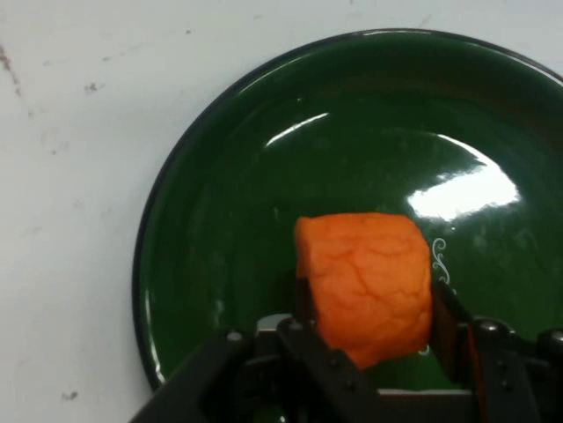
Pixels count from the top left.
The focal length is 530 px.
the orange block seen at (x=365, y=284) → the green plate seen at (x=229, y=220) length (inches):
3.9
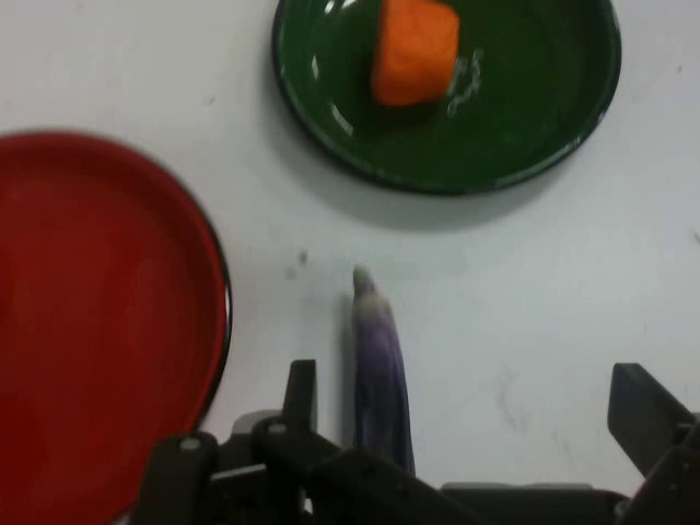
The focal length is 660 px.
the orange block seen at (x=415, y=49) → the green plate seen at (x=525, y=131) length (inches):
3.7
